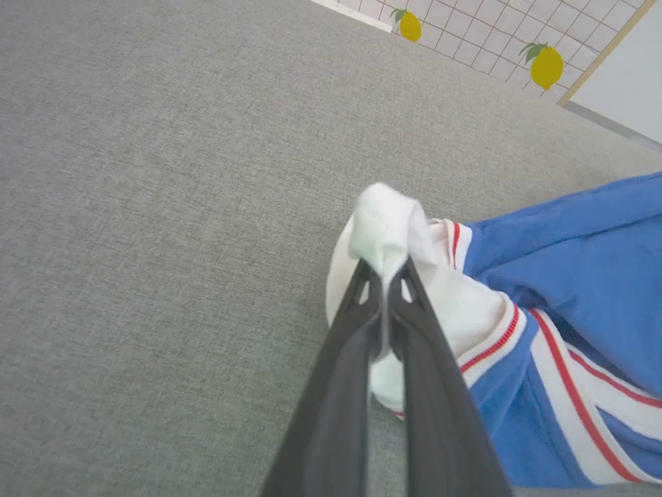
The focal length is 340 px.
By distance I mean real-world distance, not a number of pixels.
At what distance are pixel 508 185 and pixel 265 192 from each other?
174mm

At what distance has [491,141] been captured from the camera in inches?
10.15

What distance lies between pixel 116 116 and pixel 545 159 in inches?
12.32

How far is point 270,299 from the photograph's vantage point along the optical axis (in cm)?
16.7

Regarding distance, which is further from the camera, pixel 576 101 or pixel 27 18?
pixel 576 101

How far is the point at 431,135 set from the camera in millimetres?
244

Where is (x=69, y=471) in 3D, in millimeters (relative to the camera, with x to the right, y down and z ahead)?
(-96, 82, 131)

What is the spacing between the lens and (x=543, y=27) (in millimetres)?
653

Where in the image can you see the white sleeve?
(387,221)

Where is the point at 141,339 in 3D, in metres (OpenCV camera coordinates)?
(-0.080, 0.038, 0.151)

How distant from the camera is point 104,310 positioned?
0.504ft

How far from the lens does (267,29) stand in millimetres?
271

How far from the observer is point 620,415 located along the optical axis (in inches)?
6.23

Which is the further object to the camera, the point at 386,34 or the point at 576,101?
the point at 576,101

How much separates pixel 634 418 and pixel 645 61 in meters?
1.10

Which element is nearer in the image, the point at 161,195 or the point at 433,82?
the point at 161,195

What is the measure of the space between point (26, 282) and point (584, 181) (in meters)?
0.37

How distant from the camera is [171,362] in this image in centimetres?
15.0
